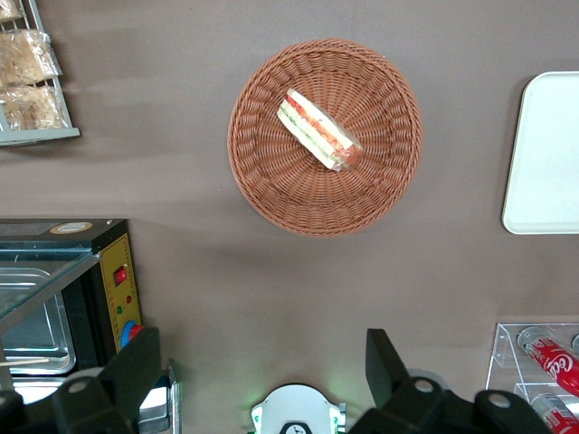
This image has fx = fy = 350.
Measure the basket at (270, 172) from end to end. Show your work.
Actual size ≈ 29.0 cm
Endpoints: (307, 42), (341, 234)
Size in the image = √((341 − 307)² + (234 − 42)²) = 195 px
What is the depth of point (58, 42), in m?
0.546
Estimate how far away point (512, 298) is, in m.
0.662
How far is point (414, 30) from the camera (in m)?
0.531
